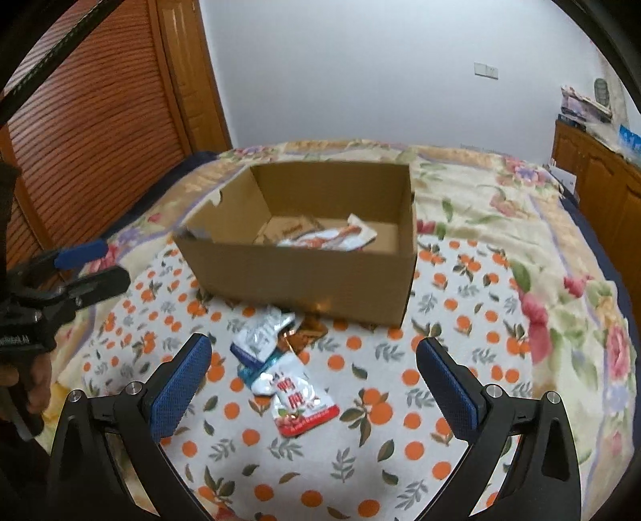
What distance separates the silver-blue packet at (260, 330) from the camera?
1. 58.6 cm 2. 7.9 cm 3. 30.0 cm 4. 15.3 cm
3
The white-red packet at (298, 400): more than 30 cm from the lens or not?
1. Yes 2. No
2
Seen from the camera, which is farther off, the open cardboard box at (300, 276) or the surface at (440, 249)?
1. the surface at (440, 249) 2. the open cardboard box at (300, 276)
1
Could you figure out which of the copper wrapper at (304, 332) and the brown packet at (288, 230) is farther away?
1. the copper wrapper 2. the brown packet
2
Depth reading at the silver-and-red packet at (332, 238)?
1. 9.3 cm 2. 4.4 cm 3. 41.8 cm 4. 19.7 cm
3
